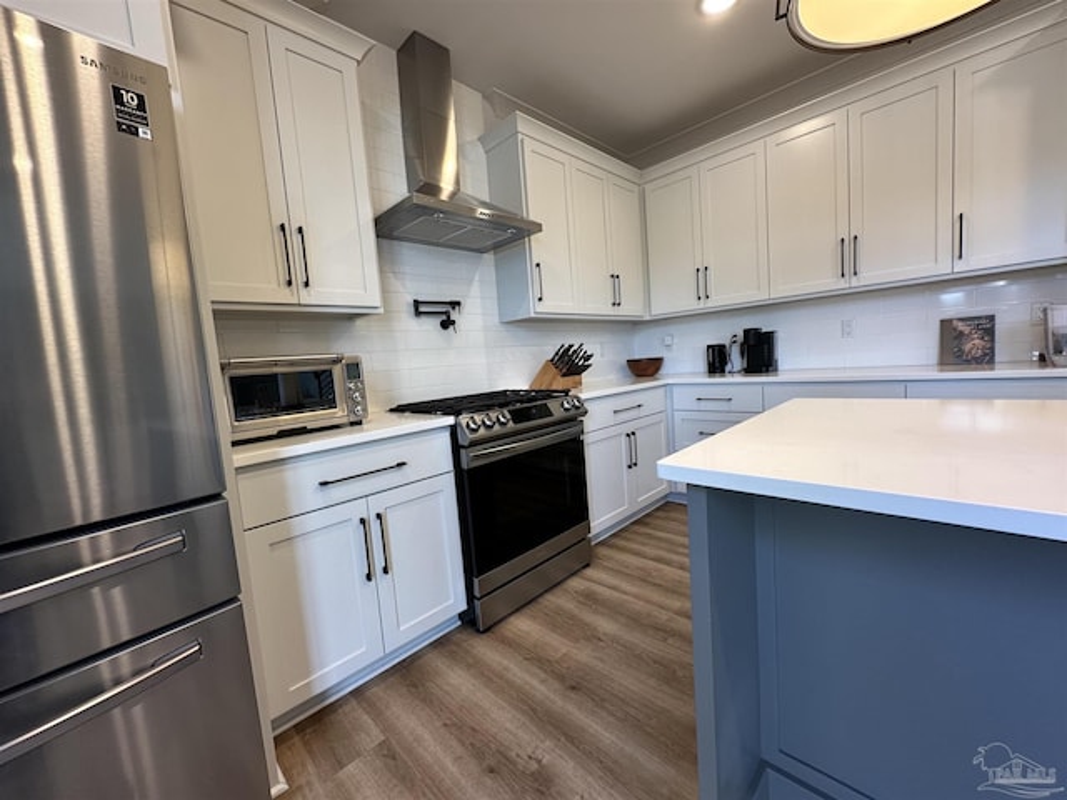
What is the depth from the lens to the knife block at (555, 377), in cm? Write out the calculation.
Edge pixels: (530, 381), (582, 382)
Physical size across the line of sight ≈ 33.8 cm
Apparent size = √((582 − 530)² + (382 − 381)²) = 52 px
Focal length ≈ 450 px
Distance from the camera = focal length × physical size ÷ apparent size = 450 × 33.8 ÷ 52 = 292.5 cm
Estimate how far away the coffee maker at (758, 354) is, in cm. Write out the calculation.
Edge pixels: (758, 328), (758, 374)
Physical size across the line of sight ≈ 32.4 cm
Apparent size = 374 − 328 = 46 px
Distance from the camera = focal length × physical size ÷ apparent size = 450 × 32.4 ÷ 46 = 317.0 cm
